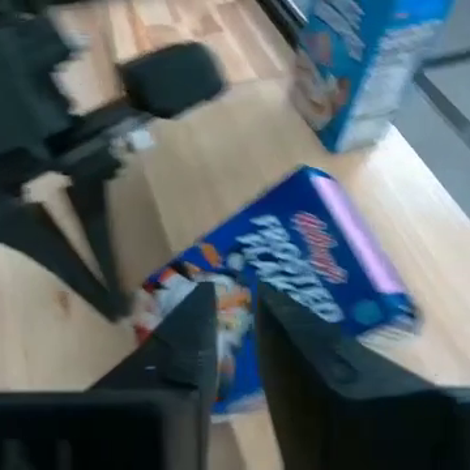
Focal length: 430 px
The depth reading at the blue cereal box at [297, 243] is six inches.
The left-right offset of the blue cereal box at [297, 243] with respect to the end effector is one inch right.
